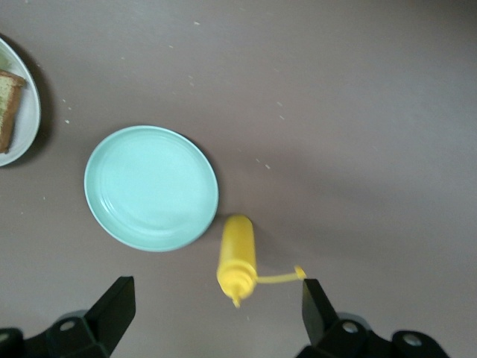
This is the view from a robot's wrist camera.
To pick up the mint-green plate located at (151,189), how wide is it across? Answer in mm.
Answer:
About 200 millimeters
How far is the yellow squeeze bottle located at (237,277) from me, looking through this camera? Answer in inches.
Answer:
About 13.0 inches
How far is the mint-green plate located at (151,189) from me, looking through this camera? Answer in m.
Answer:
About 0.452 meters
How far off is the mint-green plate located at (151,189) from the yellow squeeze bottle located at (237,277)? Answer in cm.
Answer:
About 20.7 centimeters
